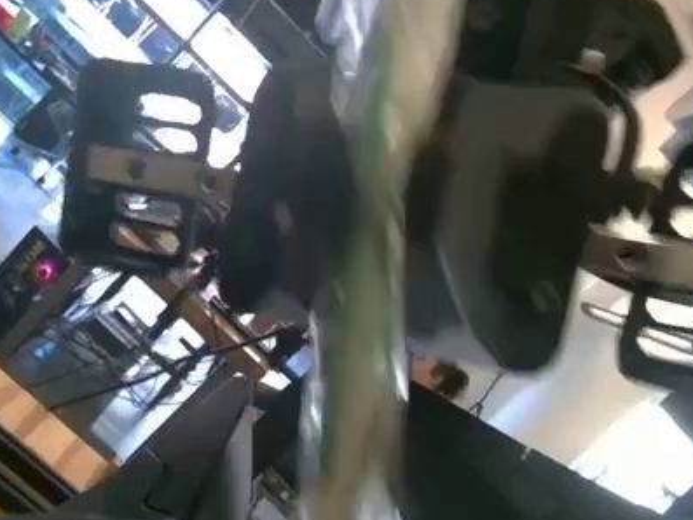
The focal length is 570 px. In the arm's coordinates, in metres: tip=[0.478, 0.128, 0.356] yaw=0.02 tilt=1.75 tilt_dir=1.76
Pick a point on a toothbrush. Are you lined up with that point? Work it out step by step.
Toothbrush: pixel (323, 480)
Going straight down, the gripper lands at: (328, 391)
Gap right in the picture ≈ 0.005 m
Gap up in the picture ≈ -0.019 m
Picture right, in the arm's axes = (cos(yaw), sin(yaw)) = (cos(0.02), sin(0.02)) = (1.000, 0.020)
Picture up, in the arm's axes = (-sin(yaw), cos(yaw)) = (-0.020, 1.000)
Move = gap right × picture right + gap up × picture up = 0.005 × (1.000, 0.020) + (-0.019) × (-0.020, 1.000) = (0.005, -0.019) m
Target = tip + move = (0.478, 0.128) + (0.005, -0.019) = (0.483, 0.109) m
Distance to move = √(0.005² + (-0.019)²) = 0.01965 m
Lined up (within 0.02 m)? 0.01965 < 0.02, so yes
